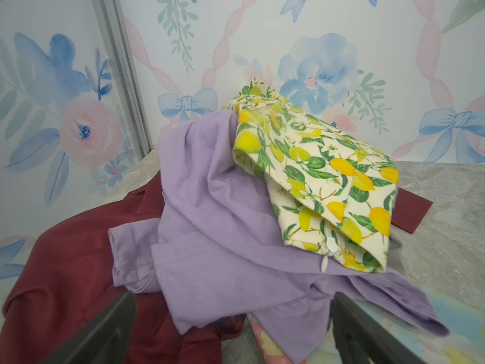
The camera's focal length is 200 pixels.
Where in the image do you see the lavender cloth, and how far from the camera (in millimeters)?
(213, 220), 175 millimeters
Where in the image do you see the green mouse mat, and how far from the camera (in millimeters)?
no green mouse mat in this image
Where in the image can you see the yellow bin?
not in frame
